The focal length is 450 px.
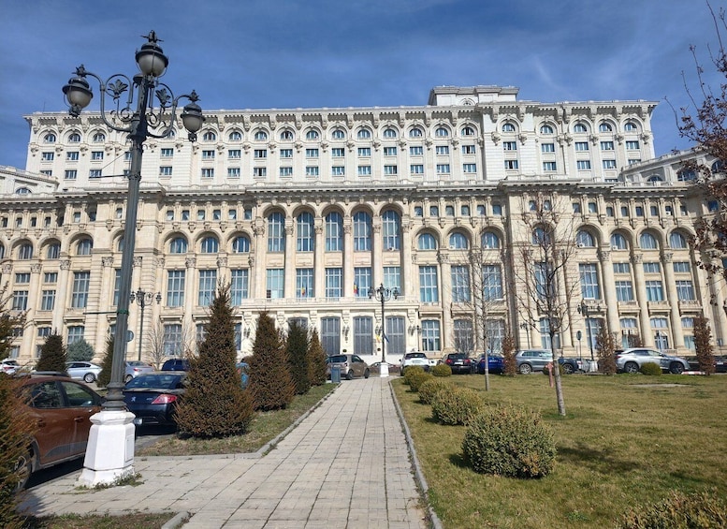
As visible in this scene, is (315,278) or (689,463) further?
(315,278)

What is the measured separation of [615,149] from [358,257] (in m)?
37.0

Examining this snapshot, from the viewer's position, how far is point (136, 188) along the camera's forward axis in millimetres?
9211

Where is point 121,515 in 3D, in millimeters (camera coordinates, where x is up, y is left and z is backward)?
(-3179, 3073, -5754)

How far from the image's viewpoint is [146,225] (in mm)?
53344

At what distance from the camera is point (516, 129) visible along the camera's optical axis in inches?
2334

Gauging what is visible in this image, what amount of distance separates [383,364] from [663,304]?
3913 centimetres

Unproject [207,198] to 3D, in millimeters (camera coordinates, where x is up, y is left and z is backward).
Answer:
(8001, 18819, -54656)

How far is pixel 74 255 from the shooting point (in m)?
55.0

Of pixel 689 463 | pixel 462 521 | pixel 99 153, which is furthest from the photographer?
pixel 99 153

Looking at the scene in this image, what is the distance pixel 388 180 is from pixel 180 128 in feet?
92.9

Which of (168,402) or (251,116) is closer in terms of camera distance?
(168,402)

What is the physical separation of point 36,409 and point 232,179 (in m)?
54.5

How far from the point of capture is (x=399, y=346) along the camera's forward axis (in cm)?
4625

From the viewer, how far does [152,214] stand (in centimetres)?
5359

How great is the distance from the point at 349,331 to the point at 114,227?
30.8 m

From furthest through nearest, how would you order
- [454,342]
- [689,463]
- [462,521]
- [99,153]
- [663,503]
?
[99,153]
[454,342]
[689,463]
[462,521]
[663,503]

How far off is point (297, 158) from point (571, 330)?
129 feet

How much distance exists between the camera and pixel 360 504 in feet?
20.0

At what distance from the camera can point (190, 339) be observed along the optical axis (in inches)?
2009

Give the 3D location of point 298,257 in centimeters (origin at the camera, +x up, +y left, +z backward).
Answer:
(78, 784, -5434)

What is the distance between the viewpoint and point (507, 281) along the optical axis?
50625 millimetres
